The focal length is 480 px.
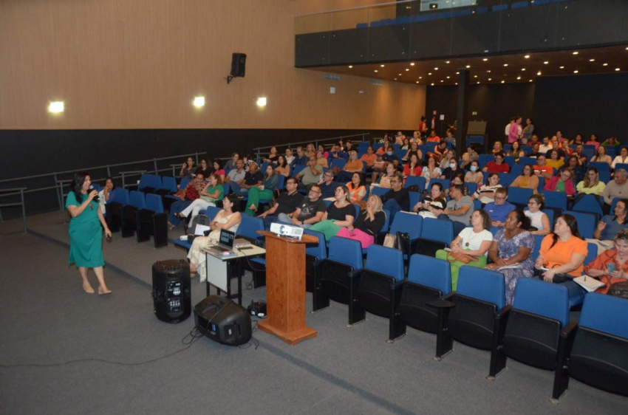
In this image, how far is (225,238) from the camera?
205 inches

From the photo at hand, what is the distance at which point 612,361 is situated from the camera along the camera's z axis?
3221mm

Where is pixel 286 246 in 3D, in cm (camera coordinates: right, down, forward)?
(-24, 34, 425)

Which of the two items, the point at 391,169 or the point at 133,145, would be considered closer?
the point at 391,169

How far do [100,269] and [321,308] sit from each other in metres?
2.64

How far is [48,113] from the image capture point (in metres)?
10.4

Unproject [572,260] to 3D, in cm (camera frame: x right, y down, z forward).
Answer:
(240, 49, 450)

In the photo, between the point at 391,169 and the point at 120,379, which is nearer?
the point at 120,379

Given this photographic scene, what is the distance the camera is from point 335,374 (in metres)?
3.82

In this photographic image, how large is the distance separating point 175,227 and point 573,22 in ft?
30.7

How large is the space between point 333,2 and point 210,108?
6.69 metres

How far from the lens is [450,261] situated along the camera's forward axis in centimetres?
478

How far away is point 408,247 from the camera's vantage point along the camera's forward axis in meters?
5.63

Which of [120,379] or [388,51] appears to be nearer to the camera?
[120,379]

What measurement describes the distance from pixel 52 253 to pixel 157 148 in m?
5.31

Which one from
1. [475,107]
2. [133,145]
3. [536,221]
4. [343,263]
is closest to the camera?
[343,263]

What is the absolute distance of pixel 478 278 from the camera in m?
3.98

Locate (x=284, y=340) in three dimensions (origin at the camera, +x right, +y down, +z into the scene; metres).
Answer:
(-0.27, 1.21, 4.38)

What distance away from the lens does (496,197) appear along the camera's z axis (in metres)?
6.34

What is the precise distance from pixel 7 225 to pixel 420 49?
34.4ft

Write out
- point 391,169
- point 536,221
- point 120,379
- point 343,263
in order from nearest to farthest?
1. point 120,379
2. point 343,263
3. point 536,221
4. point 391,169

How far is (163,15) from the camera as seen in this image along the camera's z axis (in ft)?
39.3

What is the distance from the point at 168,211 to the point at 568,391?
25.0 ft
